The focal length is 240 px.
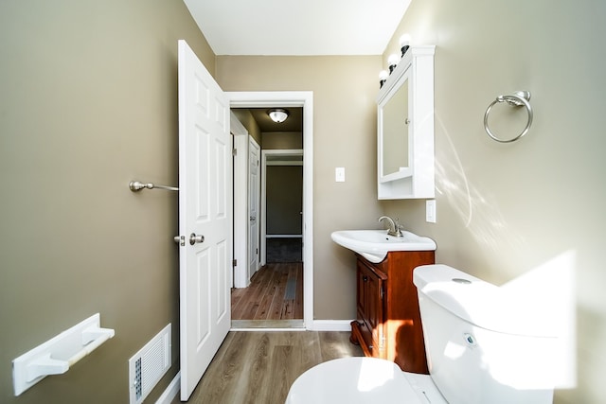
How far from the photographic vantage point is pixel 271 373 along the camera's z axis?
1.53 meters

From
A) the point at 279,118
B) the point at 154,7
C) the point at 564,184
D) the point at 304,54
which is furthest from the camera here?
the point at 279,118

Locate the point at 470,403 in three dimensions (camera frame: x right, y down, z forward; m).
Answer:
(0.44, 0.53, 0.63)

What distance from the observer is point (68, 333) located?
739 mm

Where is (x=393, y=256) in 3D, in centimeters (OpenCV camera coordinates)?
(47, 29, 127)

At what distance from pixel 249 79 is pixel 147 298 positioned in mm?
1779

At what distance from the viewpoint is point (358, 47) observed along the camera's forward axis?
1.96m

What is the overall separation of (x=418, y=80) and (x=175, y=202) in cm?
149

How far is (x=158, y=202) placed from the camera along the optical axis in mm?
1241

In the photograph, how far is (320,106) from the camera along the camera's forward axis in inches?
81.2

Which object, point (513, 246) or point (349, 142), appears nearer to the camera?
point (513, 246)

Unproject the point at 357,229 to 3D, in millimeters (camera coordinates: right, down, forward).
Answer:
(465, 234, 2068)

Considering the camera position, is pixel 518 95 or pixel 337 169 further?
pixel 337 169

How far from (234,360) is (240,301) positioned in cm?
102

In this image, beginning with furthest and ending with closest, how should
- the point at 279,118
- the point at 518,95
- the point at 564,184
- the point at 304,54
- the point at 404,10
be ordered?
the point at 279,118 → the point at 304,54 → the point at 404,10 → the point at 518,95 → the point at 564,184

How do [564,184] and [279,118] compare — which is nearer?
[564,184]

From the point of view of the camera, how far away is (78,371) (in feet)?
2.57

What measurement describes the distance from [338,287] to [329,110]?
1.51 metres

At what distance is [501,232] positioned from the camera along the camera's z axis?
32.9 inches

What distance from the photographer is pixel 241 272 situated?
304 centimetres

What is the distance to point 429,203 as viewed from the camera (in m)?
1.31

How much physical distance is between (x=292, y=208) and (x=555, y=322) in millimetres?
6597

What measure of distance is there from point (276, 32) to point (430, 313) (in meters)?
2.00
